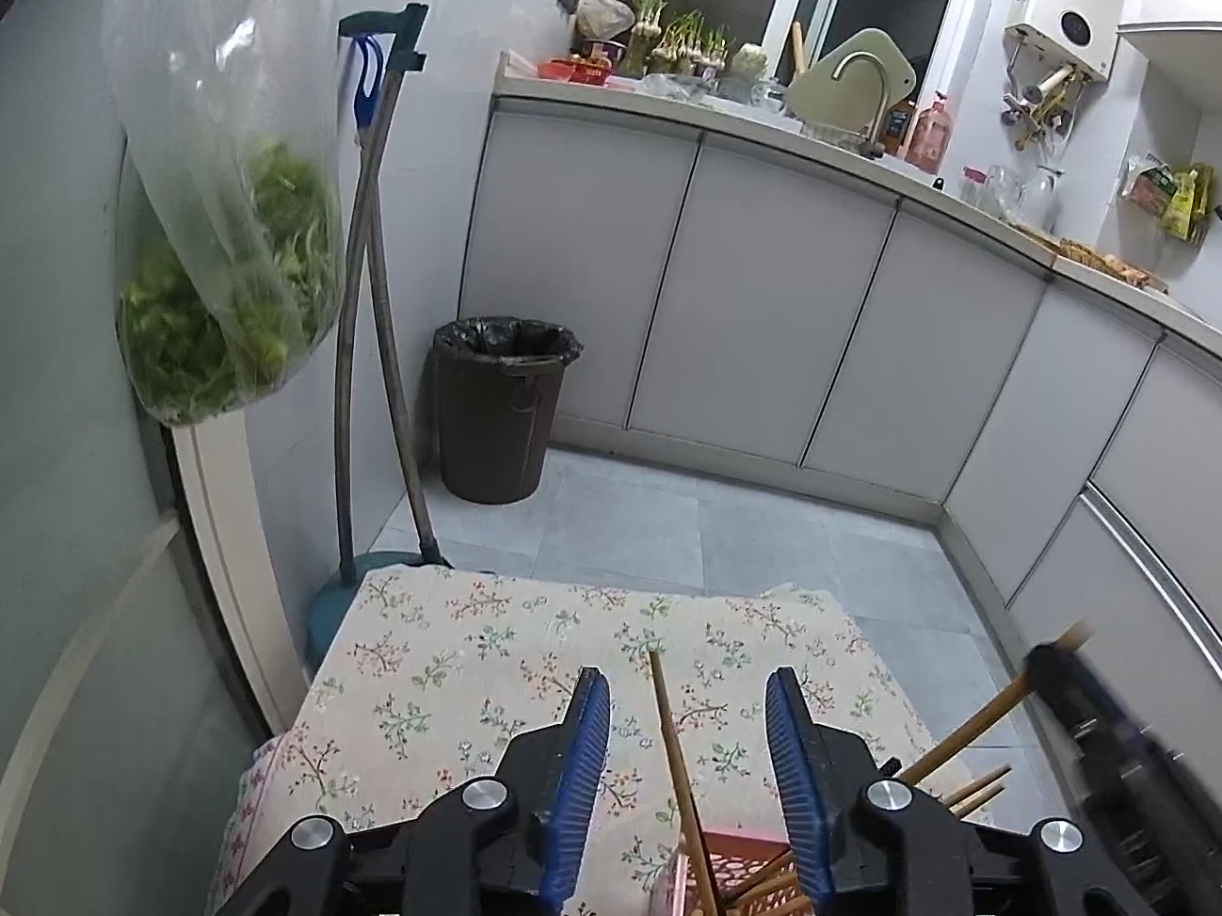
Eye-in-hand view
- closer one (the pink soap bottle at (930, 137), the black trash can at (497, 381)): The black trash can
